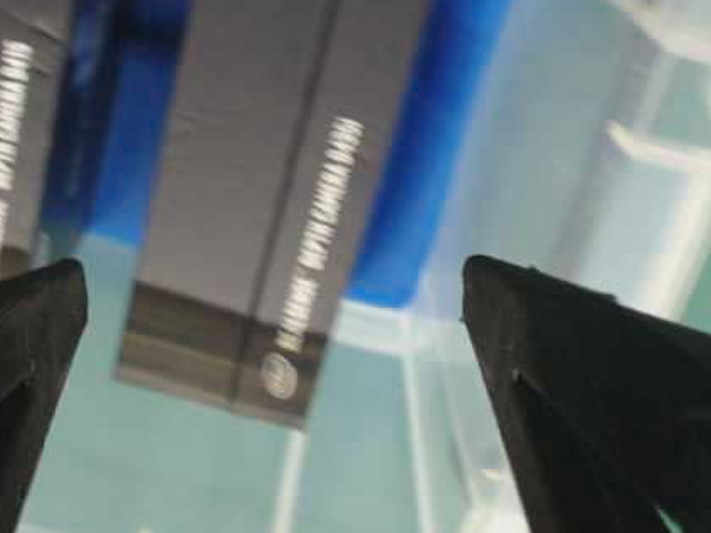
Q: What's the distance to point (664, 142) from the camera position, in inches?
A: I'd say 8.0 in.
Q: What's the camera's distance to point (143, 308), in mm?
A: Roughly 272 mm from the viewpoint.
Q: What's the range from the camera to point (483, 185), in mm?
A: Its depth is about 323 mm.
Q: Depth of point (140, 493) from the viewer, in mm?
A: Its depth is about 285 mm.
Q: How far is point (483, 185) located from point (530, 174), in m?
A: Estimated: 0.044 m.
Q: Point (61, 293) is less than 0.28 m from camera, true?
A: Yes
